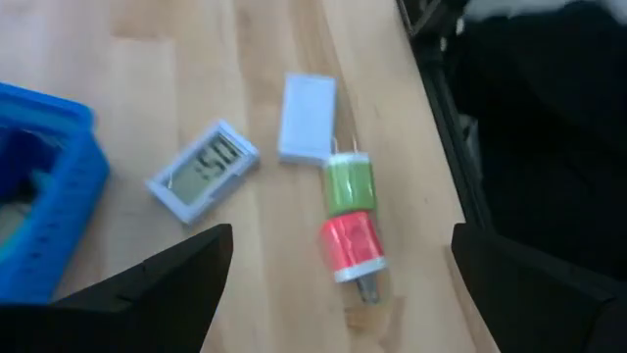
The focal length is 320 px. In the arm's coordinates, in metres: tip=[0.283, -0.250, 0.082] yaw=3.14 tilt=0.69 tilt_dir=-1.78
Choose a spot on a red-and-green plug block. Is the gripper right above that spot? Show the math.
Red-and-green plug block: at (350, 225)
Going straight down, the gripper lands at: (308, 257)
Gap right in the image ≈ 0.021 m
Gap up in the image ≈ 0.016 m
Image right, in the arm's axes = (cos(yaw), sin(yaw)) = (cos(3.14), sin(3.14)) = (-1.000, 0.002)
Image up, in the arm's axes = (-sin(yaw), cos(yaw)) = (-0.002, -1.000)
Move = gap right × image right + gap up × image up = 0.021 × (-1.000, 0.002) + 0.016 × (-0.002, -1.000) = (-0.021, -0.016) m
New position = tip + move = (0.283, -0.250) + (-0.021, -0.016) = (0.262, -0.266) m
Distance to move = √((-0.021)² + (-0.016)²) = 0.026 m
Lined up (within 0.02 m)? 0.026 ≥ 0.02, so no
